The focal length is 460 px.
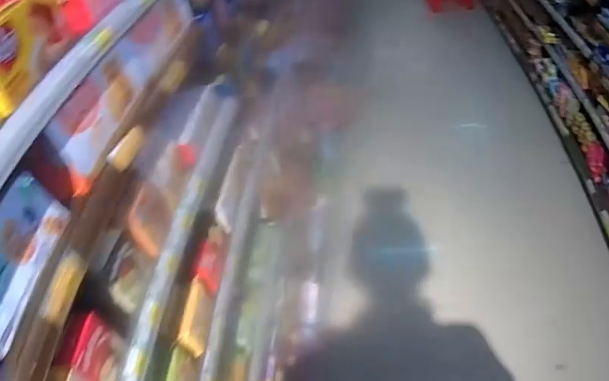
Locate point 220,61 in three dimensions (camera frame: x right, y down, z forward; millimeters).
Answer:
(-214, -320, 1111)

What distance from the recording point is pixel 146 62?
772 mm

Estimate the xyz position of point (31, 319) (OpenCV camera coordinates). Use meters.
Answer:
(-0.330, 0.147, 0.468)

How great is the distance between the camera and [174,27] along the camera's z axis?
880 mm

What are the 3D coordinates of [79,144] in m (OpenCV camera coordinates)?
(-0.325, -0.069, 0.608)

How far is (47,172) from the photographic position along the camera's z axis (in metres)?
0.552

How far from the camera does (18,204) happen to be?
497mm

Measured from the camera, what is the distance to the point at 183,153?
906 mm

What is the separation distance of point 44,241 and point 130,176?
229 millimetres

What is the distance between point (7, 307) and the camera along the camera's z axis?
44.4cm

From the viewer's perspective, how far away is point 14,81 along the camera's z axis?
474mm

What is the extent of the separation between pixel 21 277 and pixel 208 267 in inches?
21.07

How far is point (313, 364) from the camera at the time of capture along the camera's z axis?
1455mm

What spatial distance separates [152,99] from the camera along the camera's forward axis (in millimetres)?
803
